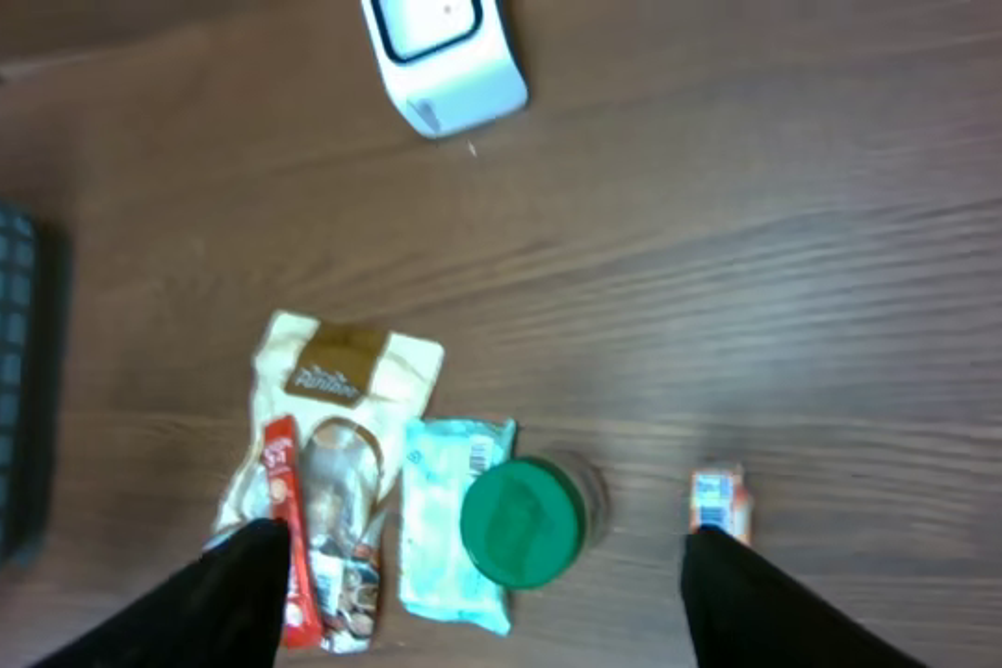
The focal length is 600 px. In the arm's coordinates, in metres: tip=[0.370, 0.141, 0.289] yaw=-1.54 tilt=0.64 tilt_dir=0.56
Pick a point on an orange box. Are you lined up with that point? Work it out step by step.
Orange box: pixel (717, 501)
Spot straight below the gripper: (662, 442)
Gap right in the image ≈ 0.031 m
Gap up in the image ≈ -0.026 m
Image right, in the arm's axes = (cos(yaw), sin(yaw)) = (cos(-1.54), sin(-1.54)) = (0.031, -1.000)
Image up, in the arm's axes = (-sin(yaw), cos(yaw)) = (1.000, 0.031)
Move = gap right * image right + gap up * image up = 0.031 * (0.031, -1.000) + (-0.026) * (1.000, 0.031) = (-0.025, -0.032) m
New position = tip + move = (0.370, 0.141) + (-0.025, -0.032) = (0.345, 0.109) m
Distance to move = sqrt((-0.025)^2 + (-0.032)^2) = 0.041 m
Lined up (within 0.02 m)? 0.041 >= 0.02, so no
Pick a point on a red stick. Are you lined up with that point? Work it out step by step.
Red stick: pixel (282, 487)
Spot straight below the gripper: (662, 442)
Gap right in the image ≈ -0.260 m
Gap up in the image ≈ -0.038 m
Image right, in the arm's axes = (cos(yaw), sin(yaw)) = (cos(-1.54), sin(-1.54)) = (0.031, -1.000)
Image up, in the arm's axes = (-sin(yaw), cos(yaw)) = (1.000, 0.031)
Move = gap right * image right + gap up * image up = -0.260 * (0.031, -1.000) + (-0.038) * (1.000, 0.031) = (-0.046, 0.259) m
New position = tip + move = (0.370, 0.141) + (-0.046, 0.259) = (0.324, 0.400) m
Distance to move = sqrt((-0.046)^2 + 0.259^2) = 0.263 m
Lined up (within 0.02 m)? 0.263 >= 0.02, so no
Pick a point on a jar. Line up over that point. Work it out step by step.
Jar: pixel (518, 524)
Spot straight below the gripper: (662, 442)
Gap right in the image ≈ -0.066 m
Gap up in the image ≈ -0.039 m
Image right, in the arm's axes = (cos(yaw), sin(yaw)) = (cos(-1.54), sin(-1.54)) = (0.031, -1.000)
Image up, in the arm's axes = (-sin(yaw), cos(yaw)) = (1.000, 0.031)
Move = gap right * image right + gap up * image up = -0.066 * (0.031, -1.000) + (-0.039) * (1.000, 0.031) = (-0.041, 0.065) m
New position = tip + move = (0.370, 0.141) + (-0.041, 0.065) = (0.329, 0.206) m
Distance to move = sqrt((-0.041)^2 + 0.065^2) = 0.077 m
Lined up to begin with (within 0.02 m)? 0.077 >= 0.02, so no
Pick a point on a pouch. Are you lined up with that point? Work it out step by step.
Pouch: pixel (347, 372)
Spot straight below the gripper: (662, 442)
Gap right in the image ≈ -0.219 m
Gap up in the image ≈ 0.045 m
Image right, in the arm's axes = (cos(yaw), sin(yaw)) = (cos(-1.54), sin(-1.54)) = (0.031, -1.000)
Image up, in the arm's axes = (-sin(yaw), cos(yaw)) = (1.000, 0.031)
Move = gap right * image right + gap up * image up = -0.219 * (0.031, -1.000) + 0.045 * (1.000, 0.031) = (0.038, 0.220) m
New position = tip + move = (0.370, 0.141) + (0.038, 0.220) = (0.408, 0.361) m
Distance to move = sqrt(0.038^2 + 0.220^2) = 0.223 m
Lined up (within 0.02 m)? 0.223 >= 0.02, so no
